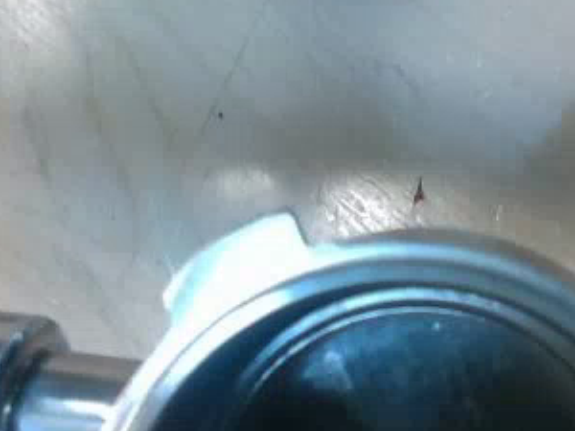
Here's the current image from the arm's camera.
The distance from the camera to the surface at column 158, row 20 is 286 millimetres.
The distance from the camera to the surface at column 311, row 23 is 273 millimetres.
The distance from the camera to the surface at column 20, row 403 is 140 millimetres.
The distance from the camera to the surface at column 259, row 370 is 114 millimetres.
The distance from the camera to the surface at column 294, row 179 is 280 millimetres.
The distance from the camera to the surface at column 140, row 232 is 296 millimetres.
